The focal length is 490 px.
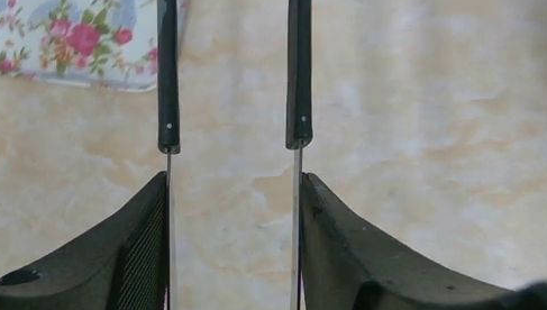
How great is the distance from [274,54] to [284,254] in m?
0.133

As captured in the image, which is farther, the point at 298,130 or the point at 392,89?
the point at 392,89

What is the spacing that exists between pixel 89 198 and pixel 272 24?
175 millimetres

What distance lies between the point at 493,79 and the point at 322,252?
0.260 m

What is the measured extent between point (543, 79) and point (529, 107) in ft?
0.067

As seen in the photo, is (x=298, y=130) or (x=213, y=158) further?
(x=213, y=158)

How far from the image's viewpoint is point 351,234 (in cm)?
10.0

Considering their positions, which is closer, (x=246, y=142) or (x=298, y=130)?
(x=298, y=130)

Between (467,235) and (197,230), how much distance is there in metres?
0.169

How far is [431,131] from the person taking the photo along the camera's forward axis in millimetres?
318

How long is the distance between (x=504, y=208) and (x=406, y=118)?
0.262ft

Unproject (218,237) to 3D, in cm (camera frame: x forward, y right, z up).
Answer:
(32.0, -3.7, -5.4)

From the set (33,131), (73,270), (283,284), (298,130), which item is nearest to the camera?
(73,270)

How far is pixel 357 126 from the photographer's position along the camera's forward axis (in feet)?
1.055

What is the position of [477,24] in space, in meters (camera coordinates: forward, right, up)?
(0.323, 0.133, 0.086)

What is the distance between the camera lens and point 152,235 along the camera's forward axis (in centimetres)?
10.5

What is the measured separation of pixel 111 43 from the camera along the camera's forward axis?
0.334 meters

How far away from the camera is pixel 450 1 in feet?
1.071

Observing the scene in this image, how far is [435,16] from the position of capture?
12.83 inches

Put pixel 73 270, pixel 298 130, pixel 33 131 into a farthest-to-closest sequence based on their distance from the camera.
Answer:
pixel 33 131 > pixel 298 130 > pixel 73 270

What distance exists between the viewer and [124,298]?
0.257ft

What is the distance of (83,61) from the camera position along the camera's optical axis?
1.095 ft

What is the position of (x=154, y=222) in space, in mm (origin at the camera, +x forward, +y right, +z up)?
(110, -27, -15)
